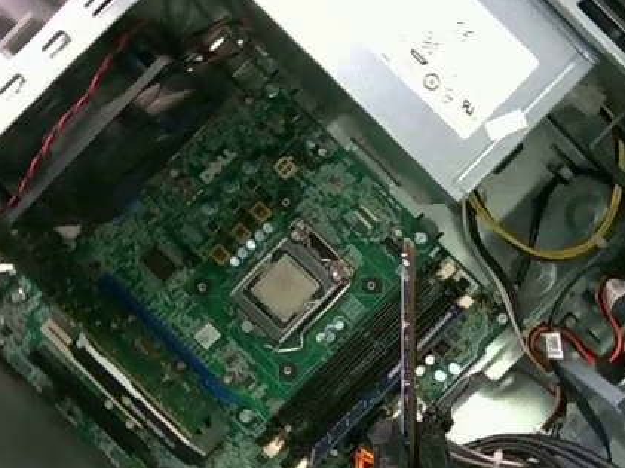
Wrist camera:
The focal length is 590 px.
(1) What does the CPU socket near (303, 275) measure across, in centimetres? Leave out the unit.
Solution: 6.6
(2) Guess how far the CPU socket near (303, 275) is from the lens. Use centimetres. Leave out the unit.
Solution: 36.4
